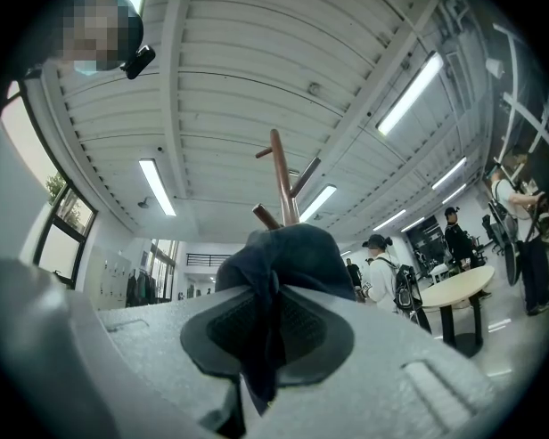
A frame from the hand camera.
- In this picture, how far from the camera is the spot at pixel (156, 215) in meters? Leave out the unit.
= 2.51
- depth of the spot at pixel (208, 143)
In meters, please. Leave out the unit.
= 1.47
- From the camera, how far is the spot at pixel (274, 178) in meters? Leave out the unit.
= 2.17
